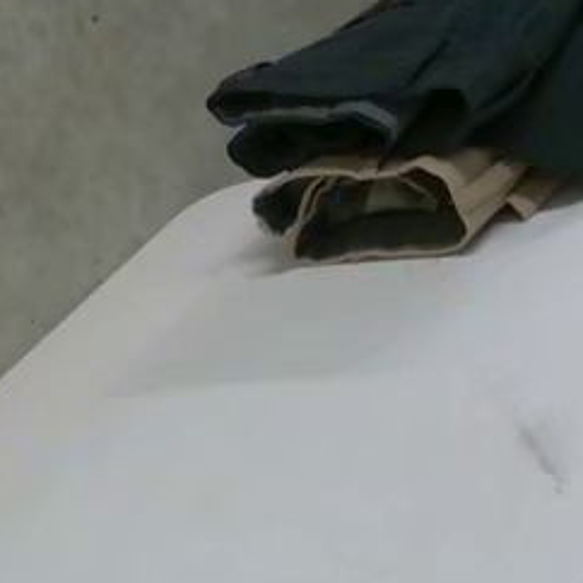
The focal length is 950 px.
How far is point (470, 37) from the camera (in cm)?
55.0
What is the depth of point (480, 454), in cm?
39.0
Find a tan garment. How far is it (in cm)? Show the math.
Pixel: (336, 210)
Opposite edges: (259, 216), (549, 193)
Apparent size = √((549 - 259)² + (216 - 193)²) = 291 px
Actual size ≈ 19.0 cm
Depth = focal length · actual size / apparent size = 950 · 19.0 / 291 = 62.0 cm
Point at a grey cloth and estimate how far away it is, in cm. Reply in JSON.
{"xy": [509, 49], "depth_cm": 53.5}
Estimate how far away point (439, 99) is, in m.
0.54
